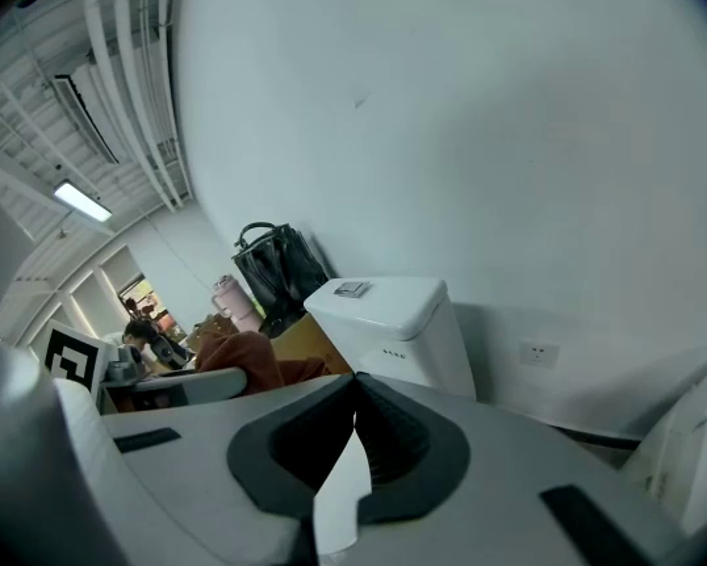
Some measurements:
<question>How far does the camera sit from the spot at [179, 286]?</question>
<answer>290.4 centimetres</answer>
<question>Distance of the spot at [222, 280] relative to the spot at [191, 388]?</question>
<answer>62.8 centimetres</answer>
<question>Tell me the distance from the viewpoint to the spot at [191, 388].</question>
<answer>13.1 centimetres</answer>
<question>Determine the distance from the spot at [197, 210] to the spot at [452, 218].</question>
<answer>419.6 centimetres</answer>
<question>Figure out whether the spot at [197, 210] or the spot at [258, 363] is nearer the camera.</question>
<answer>the spot at [258, 363]</answer>
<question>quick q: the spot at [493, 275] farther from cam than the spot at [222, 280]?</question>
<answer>no</answer>
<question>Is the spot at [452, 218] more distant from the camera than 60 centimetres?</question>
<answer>no</answer>
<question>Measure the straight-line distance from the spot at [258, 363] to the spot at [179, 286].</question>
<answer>406.0 centimetres</answer>
